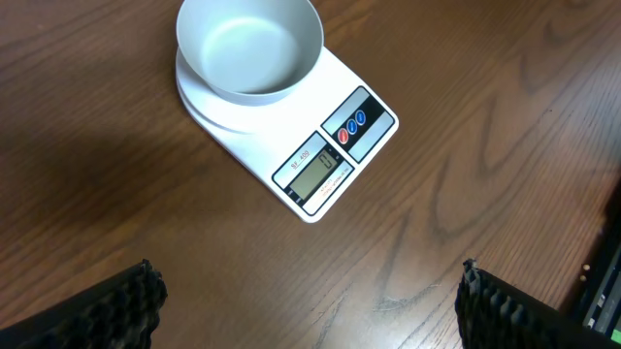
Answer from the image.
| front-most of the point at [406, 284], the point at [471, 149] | the point at [406, 284] |
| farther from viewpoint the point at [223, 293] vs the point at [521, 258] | the point at [521, 258] |
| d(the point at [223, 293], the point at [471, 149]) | 309 mm |
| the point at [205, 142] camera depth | 315 mm |
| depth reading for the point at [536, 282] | 339 mm |
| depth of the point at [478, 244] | 339 mm |
